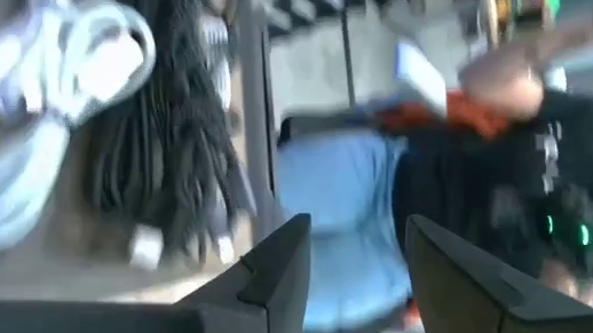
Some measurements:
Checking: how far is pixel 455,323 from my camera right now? Roughly 6.8cm.
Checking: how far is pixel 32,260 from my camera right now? Roughly 17.6cm.
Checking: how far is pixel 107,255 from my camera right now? Roughly 20.3cm.
